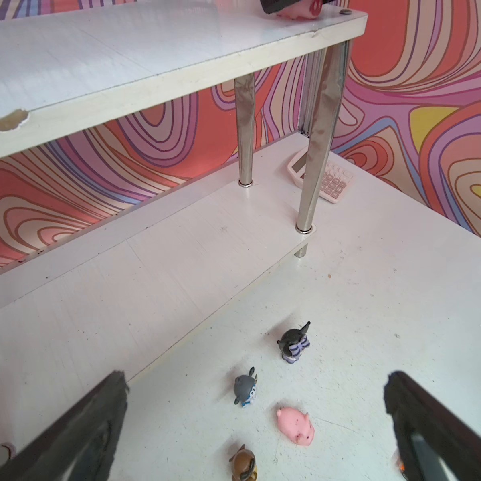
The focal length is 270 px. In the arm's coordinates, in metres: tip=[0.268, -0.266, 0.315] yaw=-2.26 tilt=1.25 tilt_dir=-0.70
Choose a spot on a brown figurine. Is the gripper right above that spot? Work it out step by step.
Brown figurine: pixel (244, 461)
Going straight down, the gripper lands at: (245, 480)
Gap right in the picture ≈ -0.002 m
Gap up in the picture ≈ 0.012 m
Picture right, in the arm's axes = (cos(yaw), sin(yaw)) = (cos(-2.26), sin(-2.26)) = (-0.636, -0.772)
Picture up, in the arm's axes = (-sin(yaw), cos(yaw)) = (0.772, -0.636)
Move = gap right × picture right + gap up × picture up = -0.002 × (-0.636, -0.772) + 0.012 × (0.772, -0.636) = (0.011, -0.006) m
Goal = tip + move = (0.268, -0.266) + (0.011, -0.006) = (0.279, -0.272) m
Length of the move = √(0.011² + (-0.006)²) = 0.013 m
Lined up (within 0.02 m)? 0.013 < 0.02, so yes
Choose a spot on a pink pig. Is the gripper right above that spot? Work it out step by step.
Pink pig: pixel (295, 425)
Going straight down, the gripper lands at: (245, 480)
Gap right in the picture ≈ 0.058 m
Gap up in the picture ≈ 0.046 m
Picture right, in the arm's axes = (cos(yaw), sin(yaw)) = (cos(-2.26), sin(-2.26)) = (-0.636, -0.772)
Picture up, in the arm's axes = (-sin(yaw), cos(yaw)) = (0.772, -0.636)
Move = gap right × picture right + gap up × picture up = 0.058 × (-0.636, -0.772) + 0.046 × (0.772, -0.636) = (-0.001, -0.074) m
Goal = tip + move = (0.268, -0.266) + (-0.001, -0.074) = (0.267, -0.340) m
Length of the move = √((-0.001)² + (-0.074)²) = 0.074 m
Lined up (within 0.02 m)? 0.074 ≥ 0.02, so no
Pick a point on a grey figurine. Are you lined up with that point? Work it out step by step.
Grey figurine: pixel (244, 388)
Going straight down, the gripper lands at: (245, 480)
Gap right in the picture ≈ -0.004 m
Gap up in the picture ≈ 0.079 m
Picture right, in the arm's axes = (cos(yaw), sin(yaw)) = (cos(-2.26), sin(-2.26)) = (-0.636, -0.772)
Picture up, in the arm's axes = (-sin(yaw), cos(yaw)) = (0.772, -0.636)
Move = gap right × picture right + gap up × picture up = -0.004 × (-0.636, -0.772) + 0.079 × (0.772, -0.636) = (0.064, -0.047) m
Goal = tip + move = (0.268, -0.266) + (0.064, -0.047) = (0.332, -0.313) m
Length of the move = √(0.064² + (-0.047)²) = 0.079 m
Lined up (within 0.02 m)? 0.079 ≥ 0.02, so no
